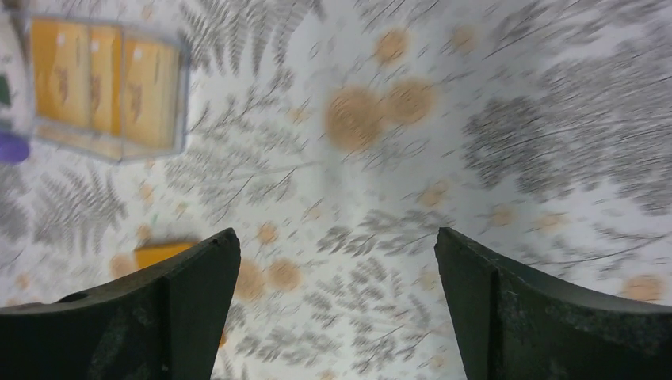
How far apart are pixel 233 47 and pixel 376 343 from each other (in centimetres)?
26.0

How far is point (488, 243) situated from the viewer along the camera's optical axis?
0.233 meters

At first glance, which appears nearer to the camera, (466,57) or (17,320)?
(17,320)

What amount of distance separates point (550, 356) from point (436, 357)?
0.215m

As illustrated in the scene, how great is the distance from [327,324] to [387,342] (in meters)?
0.051

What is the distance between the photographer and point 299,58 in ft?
0.818

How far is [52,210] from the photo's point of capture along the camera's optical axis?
0.370m

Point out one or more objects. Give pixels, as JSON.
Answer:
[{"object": "card holder", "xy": [162, 253]}]

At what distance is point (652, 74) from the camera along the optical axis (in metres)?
0.188

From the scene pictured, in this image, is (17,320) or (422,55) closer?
(17,320)

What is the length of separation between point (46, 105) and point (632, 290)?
0.507 meters

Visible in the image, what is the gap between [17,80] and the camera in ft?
1.126

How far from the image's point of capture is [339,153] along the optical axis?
25.4 centimetres

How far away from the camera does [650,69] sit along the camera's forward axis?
0.188 metres

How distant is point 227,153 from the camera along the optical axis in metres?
0.285

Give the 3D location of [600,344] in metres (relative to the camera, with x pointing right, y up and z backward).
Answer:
(0.043, -0.025, -0.056)

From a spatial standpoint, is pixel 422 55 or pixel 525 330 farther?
pixel 422 55

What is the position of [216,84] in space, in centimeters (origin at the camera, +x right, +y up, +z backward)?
(-9.9, 8.8, -27.5)
